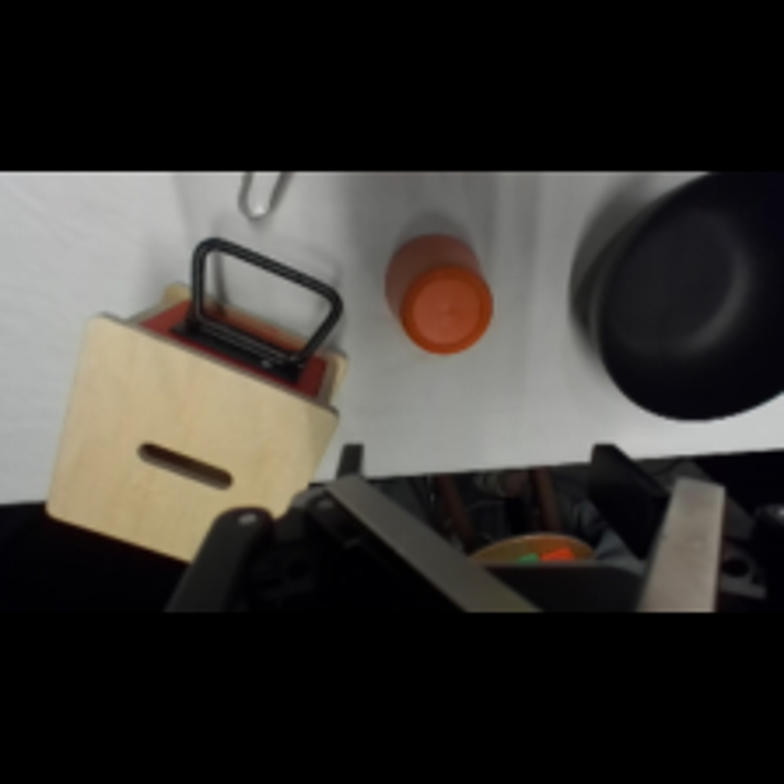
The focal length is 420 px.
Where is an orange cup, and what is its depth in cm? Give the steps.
Location: (435, 288)
Opposite edges: (393, 313), (480, 278)
Size in the image = √((480 - 393)² + (313 - 278)²) = 94 px
True size ≈ 5.9 cm
Depth = focal length · true size / size in the image = 420 · 5.9 / 94 = 26.4 cm
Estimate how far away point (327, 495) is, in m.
0.110
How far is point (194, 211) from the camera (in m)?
0.316
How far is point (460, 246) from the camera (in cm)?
30.3
